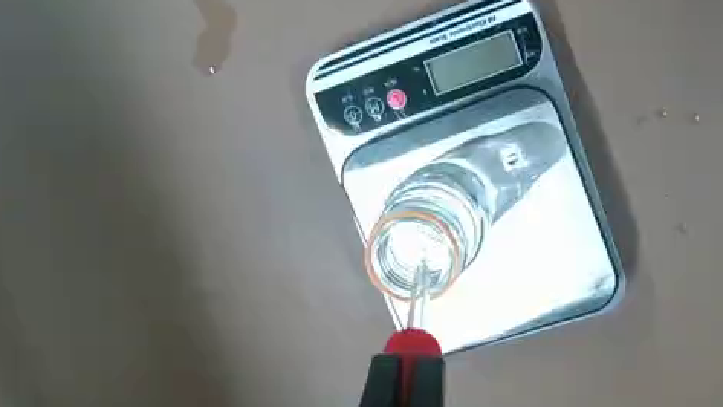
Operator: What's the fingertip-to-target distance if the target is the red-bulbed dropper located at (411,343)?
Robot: Around 1.1 cm
